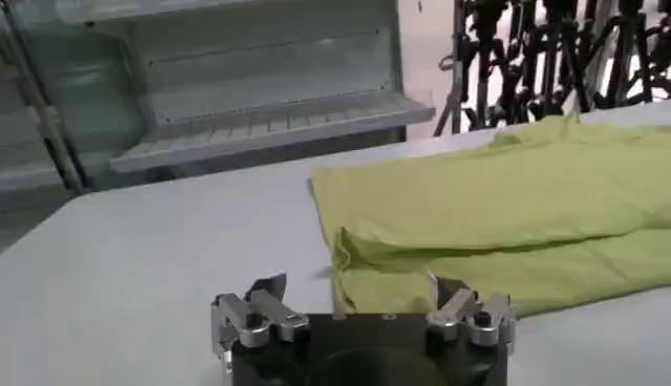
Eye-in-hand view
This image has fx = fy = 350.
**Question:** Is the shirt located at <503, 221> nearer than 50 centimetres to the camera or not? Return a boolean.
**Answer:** true

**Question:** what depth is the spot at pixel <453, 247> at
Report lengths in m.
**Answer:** 0.284 metres

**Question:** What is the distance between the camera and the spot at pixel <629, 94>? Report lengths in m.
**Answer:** 1.235 metres

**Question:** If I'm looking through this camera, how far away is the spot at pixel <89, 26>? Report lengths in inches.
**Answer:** 36.6 inches

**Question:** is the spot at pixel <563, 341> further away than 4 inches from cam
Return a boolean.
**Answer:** true

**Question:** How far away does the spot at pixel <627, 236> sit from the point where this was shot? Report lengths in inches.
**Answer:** 10.9 inches

